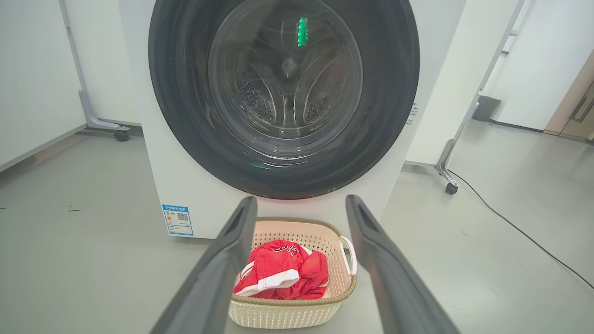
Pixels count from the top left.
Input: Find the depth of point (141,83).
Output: Close to 42.5 cm.
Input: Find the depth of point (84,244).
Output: Close to 55.1 cm.
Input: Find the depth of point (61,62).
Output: Close to 83.4 cm.
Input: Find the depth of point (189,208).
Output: Close to 57.9 cm.
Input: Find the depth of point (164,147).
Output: Close to 50.4 cm.
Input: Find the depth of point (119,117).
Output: Close to 101.6 cm.
